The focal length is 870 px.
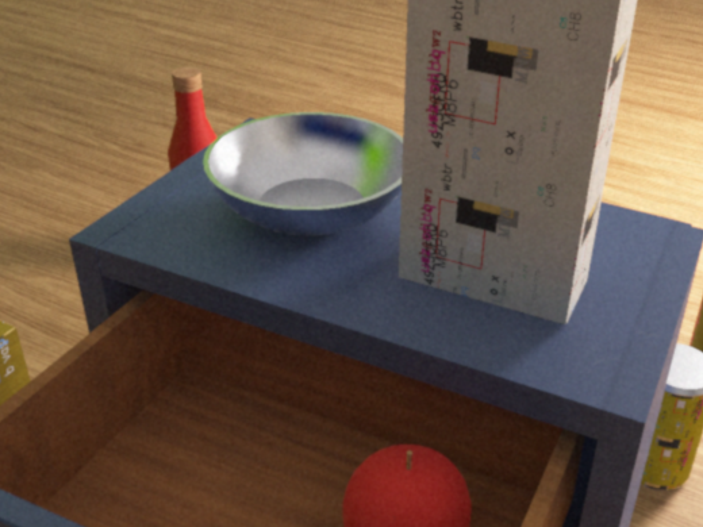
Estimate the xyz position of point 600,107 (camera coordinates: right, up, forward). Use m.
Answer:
(0.104, 0.065, 0.353)

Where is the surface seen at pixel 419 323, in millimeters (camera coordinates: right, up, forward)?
(33, -29, 422)

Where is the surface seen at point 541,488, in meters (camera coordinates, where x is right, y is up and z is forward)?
(0.084, -0.100, 0.382)

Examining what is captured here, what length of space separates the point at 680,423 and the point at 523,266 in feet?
1.242

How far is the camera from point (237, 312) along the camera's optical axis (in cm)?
45.1

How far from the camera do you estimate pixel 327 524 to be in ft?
1.484

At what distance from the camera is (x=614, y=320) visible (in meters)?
0.422

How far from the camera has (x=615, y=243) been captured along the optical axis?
1.572ft

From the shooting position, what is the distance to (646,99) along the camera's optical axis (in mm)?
1470

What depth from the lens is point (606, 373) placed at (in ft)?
1.280

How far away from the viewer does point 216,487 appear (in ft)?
1.557

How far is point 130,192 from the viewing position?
3.937 ft

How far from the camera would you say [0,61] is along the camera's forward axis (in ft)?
5.171
